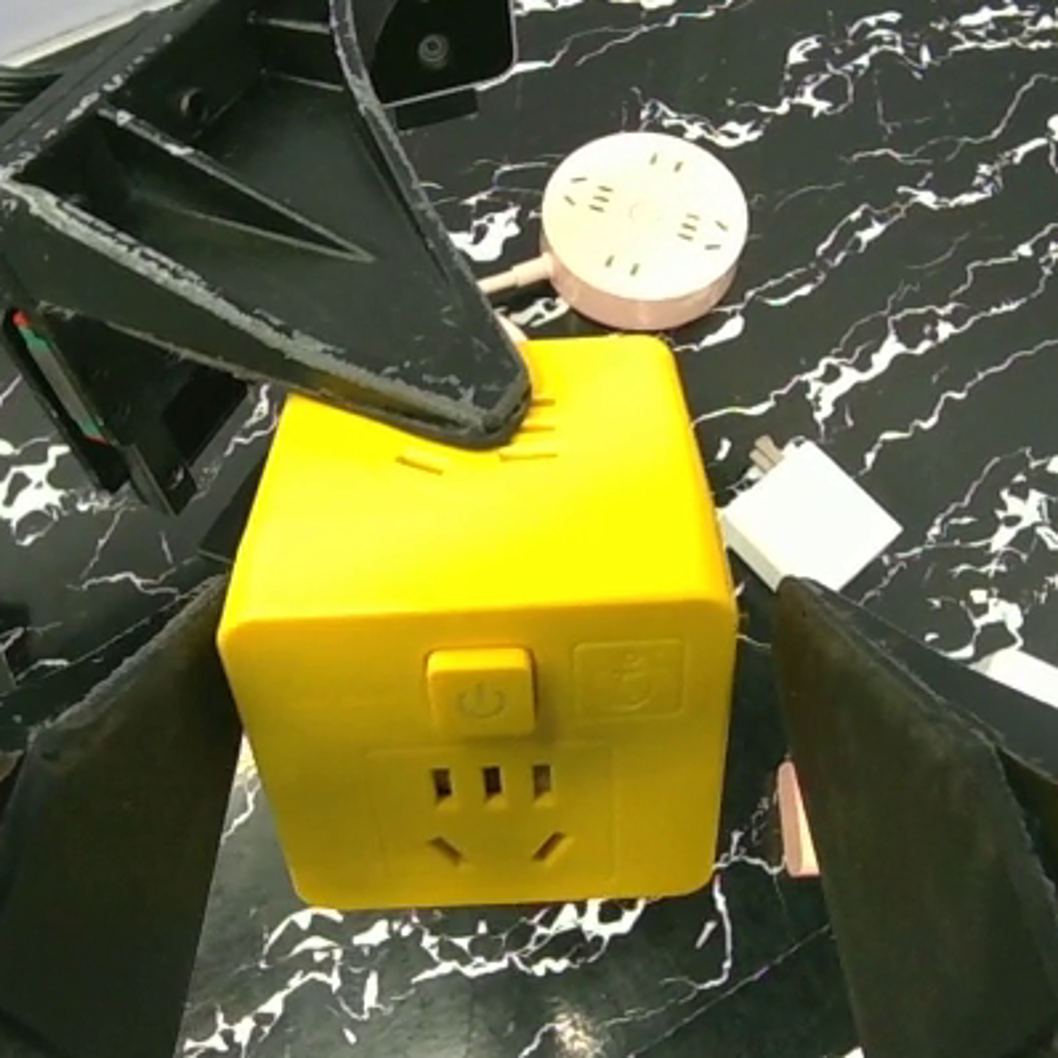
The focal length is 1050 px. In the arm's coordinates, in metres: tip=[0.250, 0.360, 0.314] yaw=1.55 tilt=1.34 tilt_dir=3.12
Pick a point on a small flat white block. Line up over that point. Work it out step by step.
Small flat white block: at (812, 522)
Going straight down, the gripper lands at: (511, 604)
Offset right in the picture ≈ 0.123 m
Offset up in the picture ≈ 0.128 m
Picture right, in the arm's axes = (cos(yaw), sin(yaw)) = (cos(1.55), sin(1.55)) = (0.021, 1.000)
Picture up, in the arm's axes = (-sin(yaw), cos(yaw)) = (-1.000, 0.021)
Move = offset right × picture right + offset up × picture up = 0.123 × (0.021, 1.000) + 0.128 × (-1.000, 0.021) = (-0.125, 0.126) m
Goal = tip + move = (0.250, 0.360) + (-0.125, 0.126) = (0.125, 0.486) m
Length of the move = √((-0.125)² + 0.126²) = 0.177 m
Already lined up (within 0.02 m)? 0.177 ≥ 0.02, so no
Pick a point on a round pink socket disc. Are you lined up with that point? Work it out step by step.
Round pink socket disc: at (641, 221)
Going straight down, the gripper lands at: (511, 604)
Offset right in the picture ≈ 0.059 m
Offset up in the picture ≈ 0.284 m
Picture right, in the arm's axes = (cos(yaw), sin(yaw)) = (cos(1.55), sin(1.55)) = (0.021, 1.000)
Picture up, in the arm's axes = (-sin(yaw), cos(yaw)) = (-1.000, 0.021)
Move = offset right × picture right + offset up × picture up = 0.059 × (0.021, 1.000) + 0.284 × (-1.000, 0.021) = (-0.283, 0.065) m
Goal = tip + move = (0.250, 0.360) + (-0.283, 0.065) = (-0.033, 0.425) m
Length of the move = √((-0.283)² + 0.065²) = 0.290 m
Lined up (within 0.02 m)? 0.290 ≥ 0.02, so no
